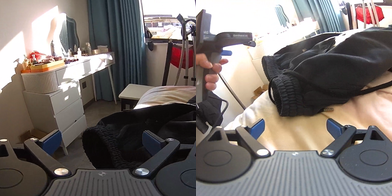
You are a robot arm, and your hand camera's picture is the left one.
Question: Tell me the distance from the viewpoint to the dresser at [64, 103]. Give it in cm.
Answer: Roughly 109.0cm.

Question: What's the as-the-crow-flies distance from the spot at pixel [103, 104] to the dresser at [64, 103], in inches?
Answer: I get 40.5in.

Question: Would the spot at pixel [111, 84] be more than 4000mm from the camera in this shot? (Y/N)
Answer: N

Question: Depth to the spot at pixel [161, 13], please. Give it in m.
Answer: Around 1.535m.

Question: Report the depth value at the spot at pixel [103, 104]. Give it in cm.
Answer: About 205.3cm from the camera.

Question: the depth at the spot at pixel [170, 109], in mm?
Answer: About 369mm.

